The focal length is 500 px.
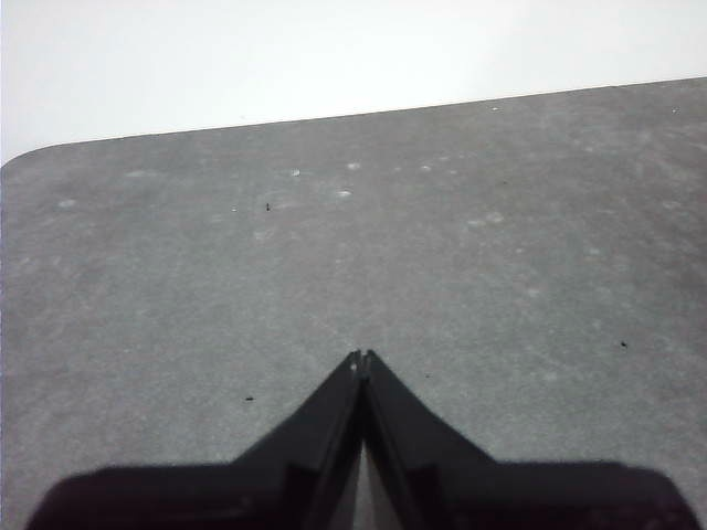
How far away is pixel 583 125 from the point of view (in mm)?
611

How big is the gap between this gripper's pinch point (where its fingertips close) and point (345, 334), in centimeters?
18.9

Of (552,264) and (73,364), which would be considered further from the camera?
(552,264)

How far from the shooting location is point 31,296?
1.258ft

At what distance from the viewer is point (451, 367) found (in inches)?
11.42

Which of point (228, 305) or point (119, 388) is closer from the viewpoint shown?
point (119, 388)

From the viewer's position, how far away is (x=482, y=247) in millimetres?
394

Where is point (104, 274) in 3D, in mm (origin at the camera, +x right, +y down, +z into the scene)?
(-205, 7, 402)

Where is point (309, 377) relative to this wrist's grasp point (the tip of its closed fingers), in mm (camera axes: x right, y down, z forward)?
(-30, 38, 158)

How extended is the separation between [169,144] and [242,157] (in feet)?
0.42

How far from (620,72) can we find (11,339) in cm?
80.4

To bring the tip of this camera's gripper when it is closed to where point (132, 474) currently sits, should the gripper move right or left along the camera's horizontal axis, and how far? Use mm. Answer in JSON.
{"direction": "left", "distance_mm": 26}

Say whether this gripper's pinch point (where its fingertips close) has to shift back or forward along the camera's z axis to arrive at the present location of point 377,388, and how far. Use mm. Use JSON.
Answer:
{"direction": "back", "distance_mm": 26}

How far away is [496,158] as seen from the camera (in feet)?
1.79

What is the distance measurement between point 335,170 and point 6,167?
1.416ft

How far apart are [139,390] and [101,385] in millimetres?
25

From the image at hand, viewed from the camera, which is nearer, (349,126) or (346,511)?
(346,511)

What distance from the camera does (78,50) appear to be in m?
0.64

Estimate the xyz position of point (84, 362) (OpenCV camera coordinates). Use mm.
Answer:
(-173, 61, 315)

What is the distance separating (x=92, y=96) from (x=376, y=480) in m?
0.73

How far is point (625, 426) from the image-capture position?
0.25 meters

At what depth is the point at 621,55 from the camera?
724 mm

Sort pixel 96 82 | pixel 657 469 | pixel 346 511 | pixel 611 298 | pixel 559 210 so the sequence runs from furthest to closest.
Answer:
pixel 96 82, pixel 559 210, pixel 611 298, pixel 657 469, pixel 346 511

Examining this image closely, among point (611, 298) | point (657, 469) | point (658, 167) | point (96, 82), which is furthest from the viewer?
point (96, 82)

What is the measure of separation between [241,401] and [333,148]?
398 mm

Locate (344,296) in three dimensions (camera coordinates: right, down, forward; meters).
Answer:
(-0.013, 0.022, 0.354)

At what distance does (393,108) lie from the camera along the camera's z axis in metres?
0.73
